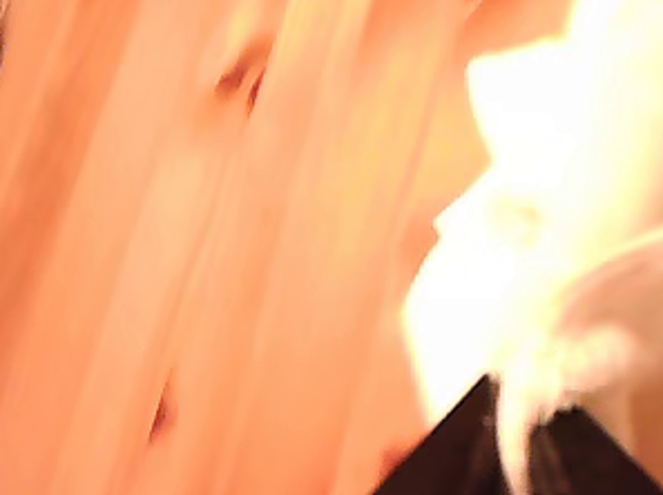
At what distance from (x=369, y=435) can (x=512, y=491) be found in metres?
0.25

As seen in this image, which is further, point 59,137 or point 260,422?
point 59,137

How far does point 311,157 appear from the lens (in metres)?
0.41

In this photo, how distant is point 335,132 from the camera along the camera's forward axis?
40.6cm

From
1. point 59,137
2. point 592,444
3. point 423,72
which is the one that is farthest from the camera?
point 59,137

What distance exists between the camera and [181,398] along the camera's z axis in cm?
41.8

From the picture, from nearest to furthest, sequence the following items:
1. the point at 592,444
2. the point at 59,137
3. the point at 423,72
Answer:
the point at 592,444 < the point at 423,72 < the point at 59,137

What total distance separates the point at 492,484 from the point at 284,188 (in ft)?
1.02

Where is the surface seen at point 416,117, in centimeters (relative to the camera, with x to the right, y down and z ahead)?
(3.2, -5.0, 38.4)

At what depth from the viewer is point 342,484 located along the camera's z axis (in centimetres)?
36.2

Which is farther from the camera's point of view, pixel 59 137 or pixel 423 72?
pixel 59 137

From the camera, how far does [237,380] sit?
403mm

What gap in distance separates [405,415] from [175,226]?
0.477 ft

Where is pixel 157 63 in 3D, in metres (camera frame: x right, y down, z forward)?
(-0.079, -0.085, 0.479)

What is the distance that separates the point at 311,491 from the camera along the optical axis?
1.212 feet

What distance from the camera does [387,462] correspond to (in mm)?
354

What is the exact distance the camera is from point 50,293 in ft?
1.57

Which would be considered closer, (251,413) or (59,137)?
(251,413)

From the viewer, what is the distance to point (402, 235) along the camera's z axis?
0.37 m

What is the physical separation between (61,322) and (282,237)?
0.12 m

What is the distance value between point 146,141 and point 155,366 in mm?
104

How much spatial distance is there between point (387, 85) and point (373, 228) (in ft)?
0.19

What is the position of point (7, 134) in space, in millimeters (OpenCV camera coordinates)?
(-157, -56, 528)
